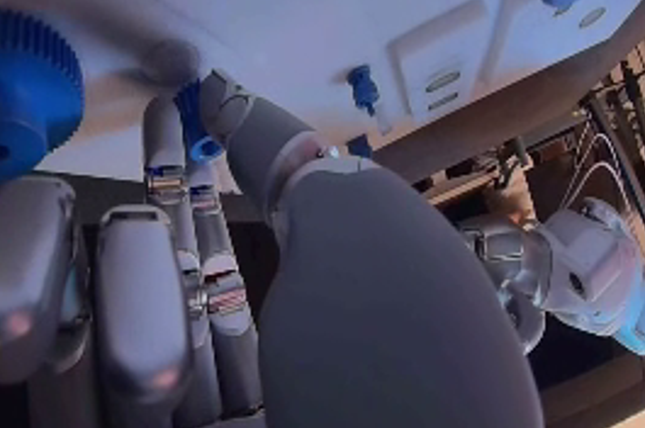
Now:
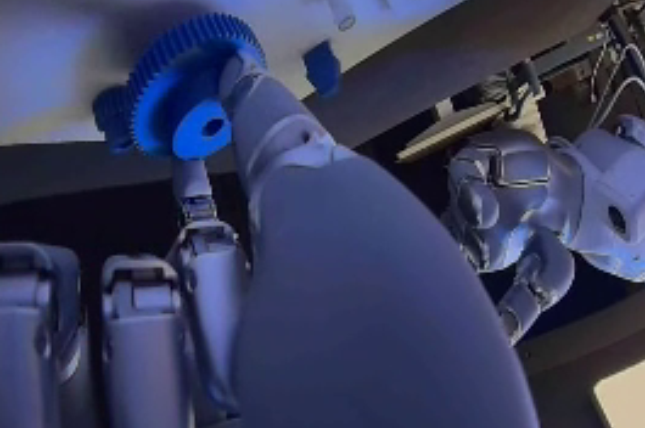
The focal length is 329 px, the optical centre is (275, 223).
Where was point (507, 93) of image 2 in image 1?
[497, 163]
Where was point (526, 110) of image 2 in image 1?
[515, 179]
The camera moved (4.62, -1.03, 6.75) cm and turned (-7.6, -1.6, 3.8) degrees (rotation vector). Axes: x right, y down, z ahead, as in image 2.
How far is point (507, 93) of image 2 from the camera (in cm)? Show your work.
Match in image 1: (497, 163)
Lens distortion: too large to triangulate
Estimated depth ≈ 120.2 cm
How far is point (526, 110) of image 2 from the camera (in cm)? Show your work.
Match in image 1: (515, 179)
Lens distortion: too large to triangulate
Estimated depth ≈ 108.8 cm
